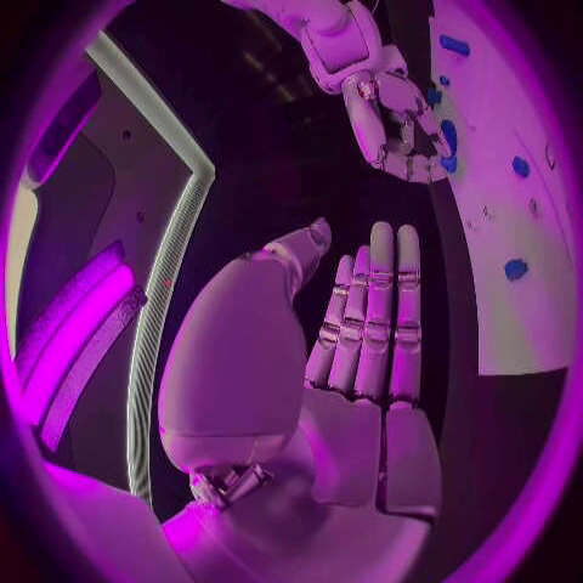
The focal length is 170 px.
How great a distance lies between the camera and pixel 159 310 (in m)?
0.963

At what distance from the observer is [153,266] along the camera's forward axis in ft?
3.153
